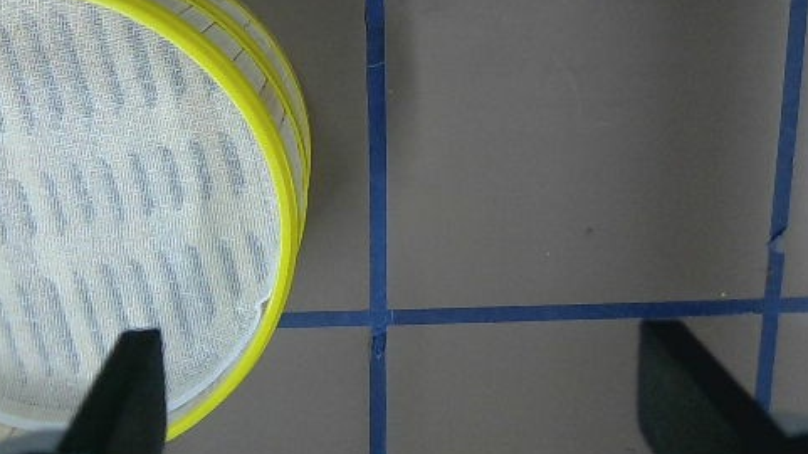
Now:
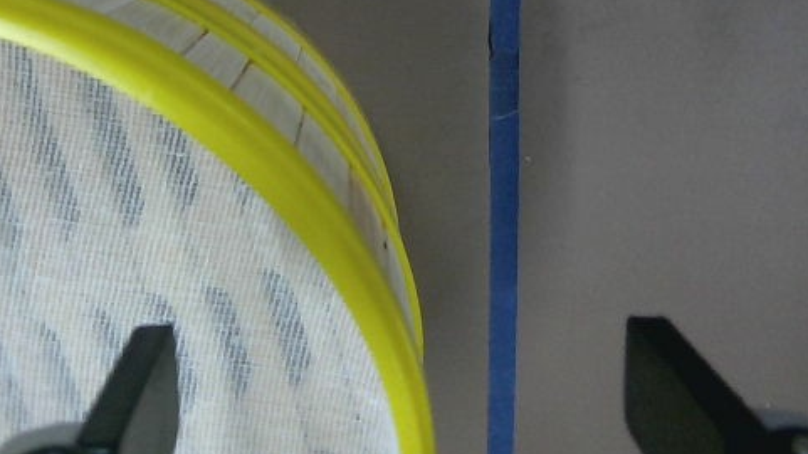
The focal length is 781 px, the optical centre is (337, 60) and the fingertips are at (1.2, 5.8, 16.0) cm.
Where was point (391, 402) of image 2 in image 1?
[279, 201]
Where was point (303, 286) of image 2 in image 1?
[239, 140]
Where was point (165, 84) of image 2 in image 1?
[169, 28]
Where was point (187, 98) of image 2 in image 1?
[180, 35]
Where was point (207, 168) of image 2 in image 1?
[190, 76]
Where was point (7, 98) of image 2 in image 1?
[88, 38]
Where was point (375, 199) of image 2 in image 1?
[280, 97]
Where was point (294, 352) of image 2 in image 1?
[235, 176]
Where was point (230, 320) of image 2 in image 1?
[202, 158]
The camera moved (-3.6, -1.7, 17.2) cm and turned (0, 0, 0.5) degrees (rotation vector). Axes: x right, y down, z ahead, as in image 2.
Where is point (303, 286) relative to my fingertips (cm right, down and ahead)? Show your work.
Match in image 1: (239, 140)
Lens distortion: small
With the camera's turn undone = (239, 140) rotated by (0, 0, -0.5) degrees = (240, 141)
Shift in y = 141 - 286 = -145 px
Pixels from centre = 141 - 60 = 81 px
Depth = (focal length · move down - pixels from centre · move ahead) / shift = (781 · (-1.7) - 81 · 17.2) / (-145) = (-1327.7 - 1393.2) / (-145) = -2720.9 / (-145) = 18.8 cm
Right of the camera = (x - centre x) · depth / focal length = (303 - 337) · 18.8 / 781 = -0.8 cm
Down from the camera = (y - centre y) · depth / focal length = (286 - 60) · 18.8 / 781 = 5.4 cm
From the fingertips = (right, down, depth) - fingertips = (-0.8, 5.4, 18.8) - (1.2, 5.8, 16.0) = (-2.0, -0.4, 2.8) cm
Between the fingers? no
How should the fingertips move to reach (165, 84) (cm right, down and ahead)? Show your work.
Match in image 1: (169, 28)
Lens distortion: small
With the camera's turn undone = (169, 28) rotated by (0, 0, -0.5) degrees = (169, 29)
Shift in y = 29 - 84 = -55 px
Pixels from centre = 29 - 60 = -31 px
Depth = (focal length · move down - pixels from centre · move ahead) / shift = (781 · (-1.7) - (-31) · 17.2) / (-55) = (-1327.7 - (-533.2)) / (-55) = -794.5 / (-55) = 14.4 cm
Right of the camera = (x - centre x) · depth / focal length = (165 - 337) · 14.4 / 781 = -3.2 cm
Down from the camera = (y - centre y) · depth / focal length = (84 - 60) · 14.4 / 781 = 0.4 cm
From the fingertips = (right, down, depth) - fingertips = (-3.2, 0.4, 14.4) - (1.2, 5.8, 16.0) = (-4.4, -5.4, -1.6) cm
Between the fingers? no
